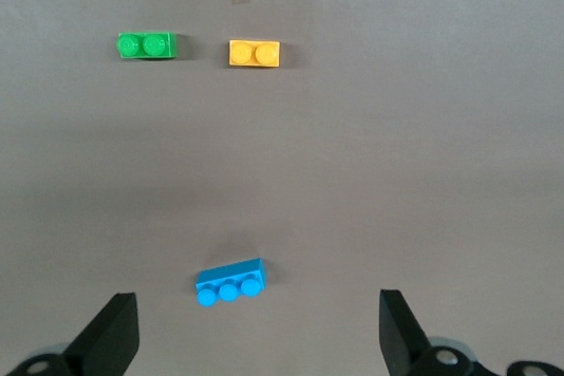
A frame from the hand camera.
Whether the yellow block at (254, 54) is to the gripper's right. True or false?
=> False
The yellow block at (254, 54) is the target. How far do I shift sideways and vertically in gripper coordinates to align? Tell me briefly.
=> The gripper should go 3.1 centimetres left and 14.3 centimetres up.
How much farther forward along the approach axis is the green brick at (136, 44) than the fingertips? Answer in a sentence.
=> In the gripper's forward direction, the gap from the tips to the green brick at (136, 44) measures 34.7 centimetres.
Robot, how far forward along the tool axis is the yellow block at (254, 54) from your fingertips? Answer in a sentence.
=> The yellow block at (254, 54) lies ahead of the gripper tips, along the gripper axis, by 36.4 centimetres.
